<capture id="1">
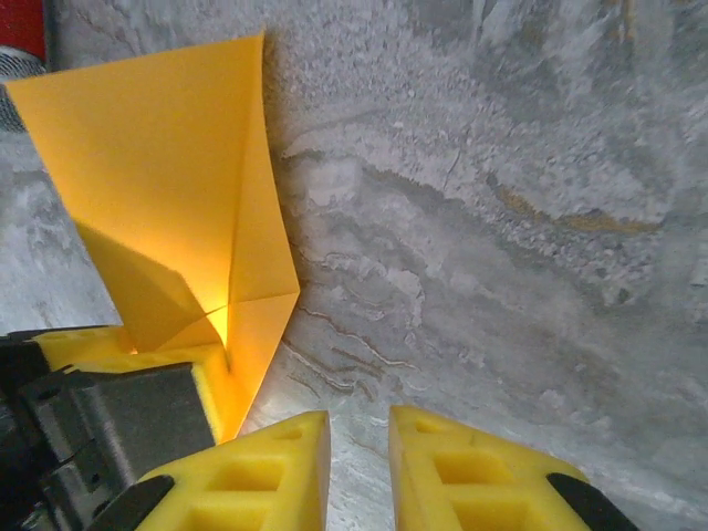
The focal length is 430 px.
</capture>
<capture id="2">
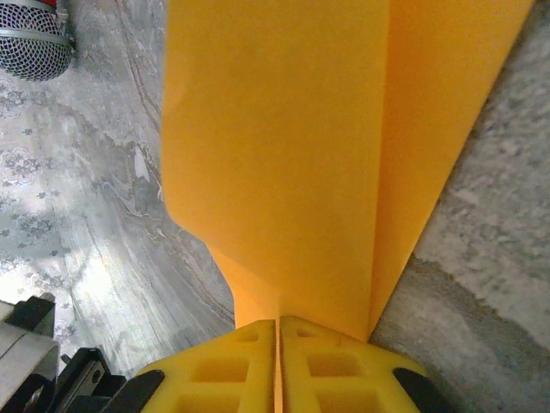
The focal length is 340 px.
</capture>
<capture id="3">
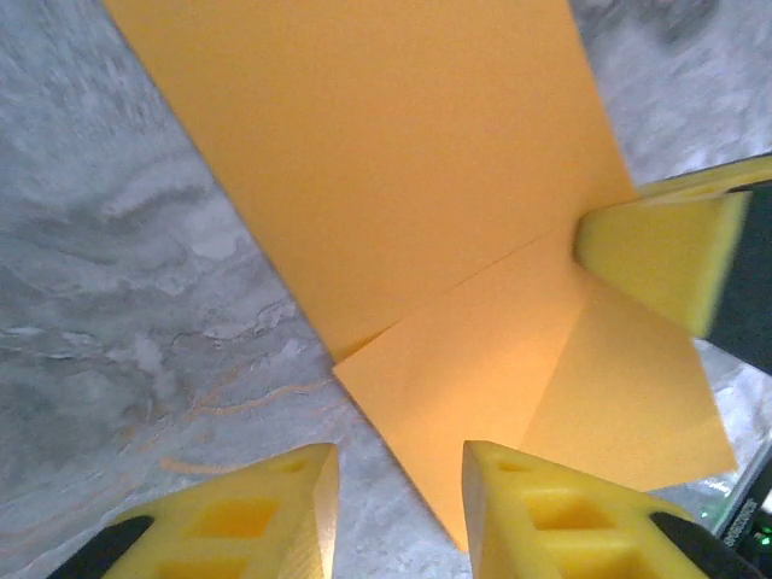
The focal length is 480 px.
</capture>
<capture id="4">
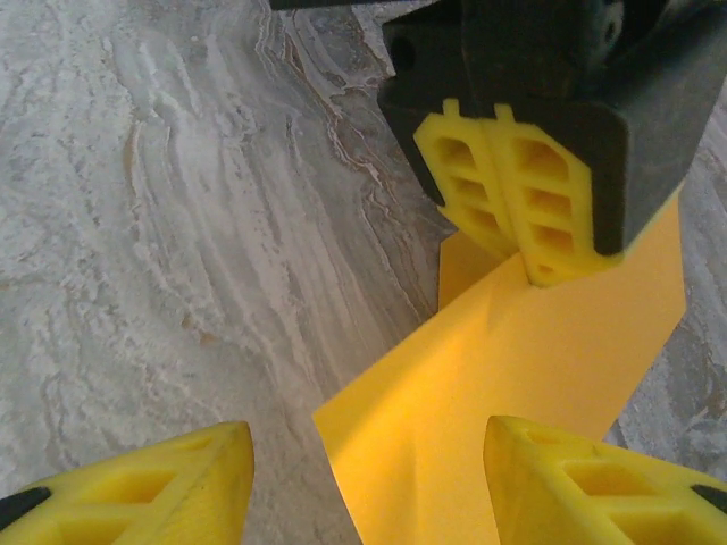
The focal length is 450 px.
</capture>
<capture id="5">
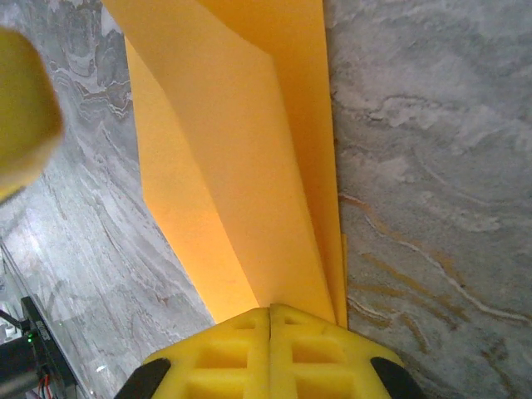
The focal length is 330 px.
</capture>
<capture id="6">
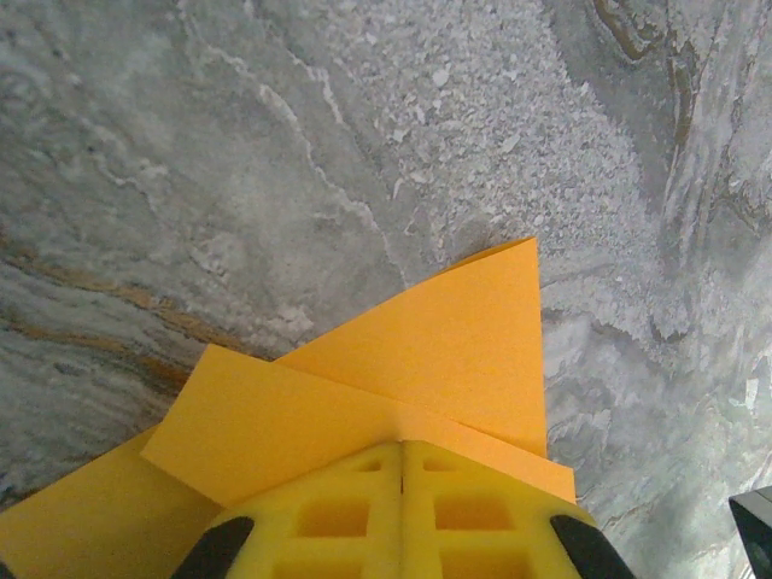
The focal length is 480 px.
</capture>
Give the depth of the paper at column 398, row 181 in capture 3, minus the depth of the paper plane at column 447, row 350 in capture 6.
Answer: 3.4 centimeters
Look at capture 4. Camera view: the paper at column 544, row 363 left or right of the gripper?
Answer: right
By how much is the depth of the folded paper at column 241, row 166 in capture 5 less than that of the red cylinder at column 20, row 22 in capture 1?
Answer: 17.8 centimeters
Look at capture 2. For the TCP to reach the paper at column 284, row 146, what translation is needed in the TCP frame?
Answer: right 0.1 centimeters, up 5.0 centimeters, forward 1.1 centimeters
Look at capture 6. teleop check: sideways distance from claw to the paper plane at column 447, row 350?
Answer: right 0.9 centimeters
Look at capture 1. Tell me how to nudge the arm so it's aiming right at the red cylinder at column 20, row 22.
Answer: left 20.9 centimeters, up 9.5 centimeters
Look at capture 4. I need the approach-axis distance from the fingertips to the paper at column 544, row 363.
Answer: 3.5 centimeters
